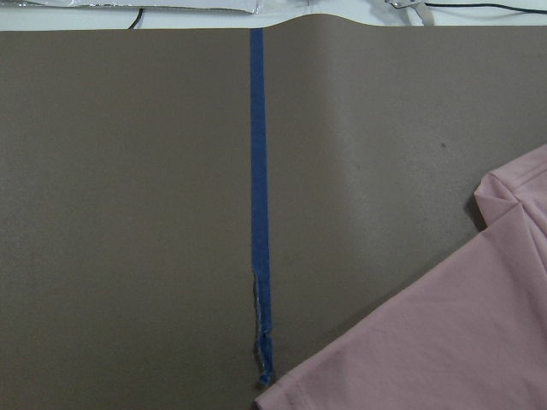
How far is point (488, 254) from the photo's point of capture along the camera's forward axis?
0.222 metres

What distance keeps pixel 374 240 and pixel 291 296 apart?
0.192 feet

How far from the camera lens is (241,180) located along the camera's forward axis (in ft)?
0.804

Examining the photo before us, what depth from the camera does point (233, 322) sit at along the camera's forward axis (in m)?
0.205

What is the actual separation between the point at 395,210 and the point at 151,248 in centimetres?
14.3

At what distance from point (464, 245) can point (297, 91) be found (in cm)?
14.8

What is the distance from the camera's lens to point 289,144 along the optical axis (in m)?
0.258

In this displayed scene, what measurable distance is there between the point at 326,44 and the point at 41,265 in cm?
24.2

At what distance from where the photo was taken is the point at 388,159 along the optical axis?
0.833 ft

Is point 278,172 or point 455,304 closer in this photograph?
point 455,304

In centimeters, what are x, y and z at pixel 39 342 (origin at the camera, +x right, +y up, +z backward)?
(-11.8, -6.8, -20.0)

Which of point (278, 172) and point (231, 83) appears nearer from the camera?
point (278, 172)

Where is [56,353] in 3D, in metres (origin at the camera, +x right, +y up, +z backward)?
(-0.108, -0.073, -0.197)

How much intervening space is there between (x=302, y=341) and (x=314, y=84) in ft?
0.576

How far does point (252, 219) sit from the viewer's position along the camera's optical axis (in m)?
0.233

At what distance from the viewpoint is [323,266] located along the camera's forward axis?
219 millimetres

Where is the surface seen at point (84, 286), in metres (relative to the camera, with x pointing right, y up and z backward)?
(-0.102, -0.043, -0.213)

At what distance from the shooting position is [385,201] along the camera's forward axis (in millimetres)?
239

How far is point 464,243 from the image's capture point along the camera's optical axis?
228 millimetres

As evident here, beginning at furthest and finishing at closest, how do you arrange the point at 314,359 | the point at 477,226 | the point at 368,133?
the point at 368,133, the point at 477,226, the point at 314,359

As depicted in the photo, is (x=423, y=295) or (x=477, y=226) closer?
(x=423, y=295)

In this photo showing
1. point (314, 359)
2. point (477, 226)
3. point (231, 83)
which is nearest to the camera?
point (314, 359)

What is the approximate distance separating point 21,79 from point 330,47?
225 millimetres
